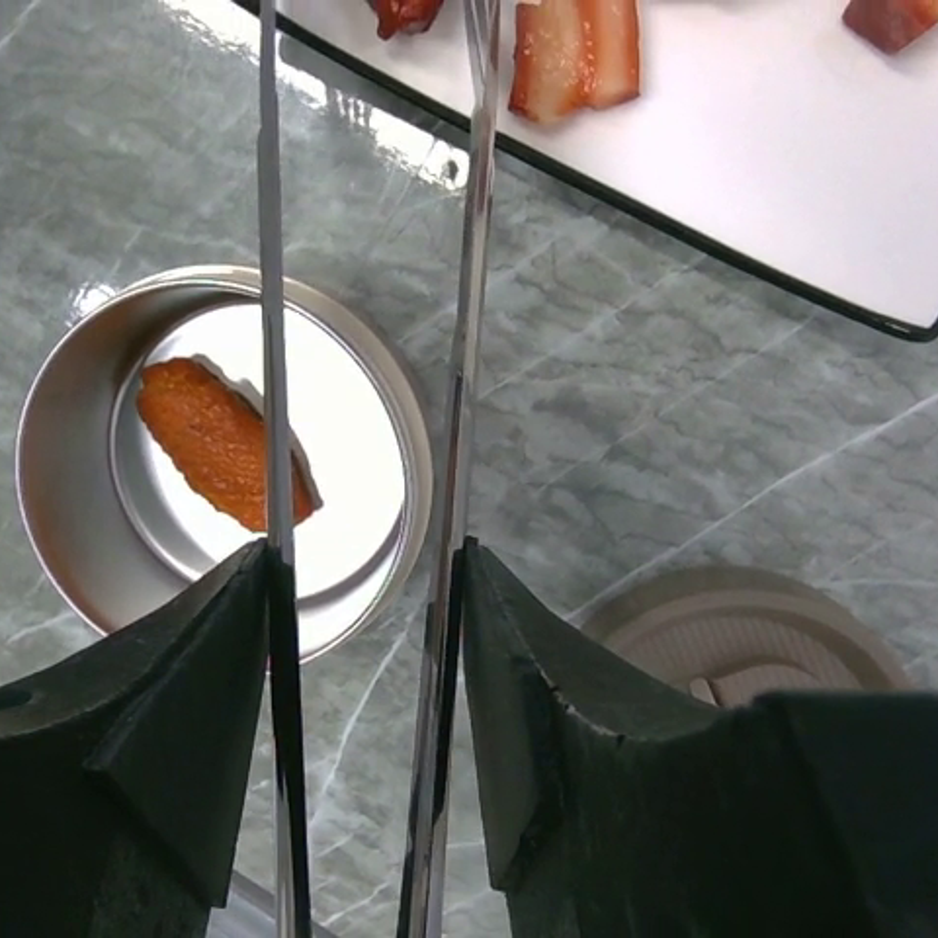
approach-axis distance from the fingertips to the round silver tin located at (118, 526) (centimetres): 6.2
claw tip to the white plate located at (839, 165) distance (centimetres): 17.1
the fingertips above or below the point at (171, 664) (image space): above
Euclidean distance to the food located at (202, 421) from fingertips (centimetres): 10.5
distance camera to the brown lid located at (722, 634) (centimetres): 23.8
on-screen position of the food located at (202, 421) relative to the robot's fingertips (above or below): above
